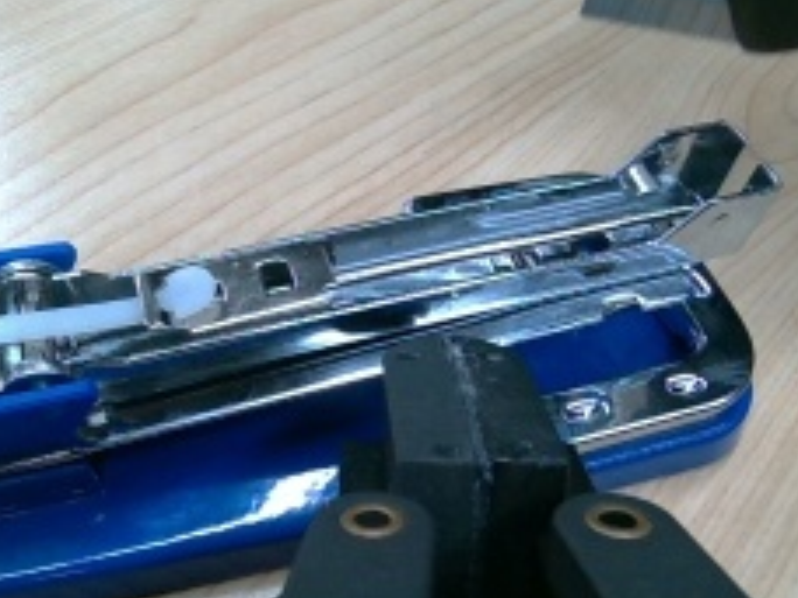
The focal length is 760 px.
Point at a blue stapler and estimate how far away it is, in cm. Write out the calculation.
Location: (106, 417)
Edge pixels: (188, 264), (239, 571)
Apparent span = √((239 - 188)² + (571 - 264)²) = 311 px
True span ≈ 4.3 cm
Distance = focal length × true span / apparent span = 760 × 4.3 / 311 = 10.5 cm
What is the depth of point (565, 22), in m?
0.204
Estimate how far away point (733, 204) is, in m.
0.112
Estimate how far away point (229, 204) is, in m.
0.154
